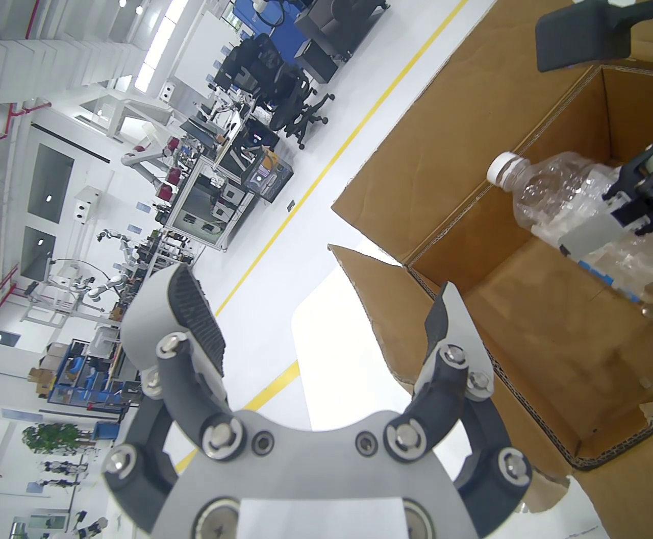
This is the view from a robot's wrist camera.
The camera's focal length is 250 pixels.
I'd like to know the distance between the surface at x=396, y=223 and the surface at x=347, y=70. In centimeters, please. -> 341.2cm
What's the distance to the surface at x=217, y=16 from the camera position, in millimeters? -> 4560mm
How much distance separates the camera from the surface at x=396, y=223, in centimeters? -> 29.7cm
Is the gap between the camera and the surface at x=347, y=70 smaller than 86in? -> no
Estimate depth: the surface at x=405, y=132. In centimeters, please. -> 25.2cm
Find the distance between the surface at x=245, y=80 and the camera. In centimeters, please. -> 286.1cm
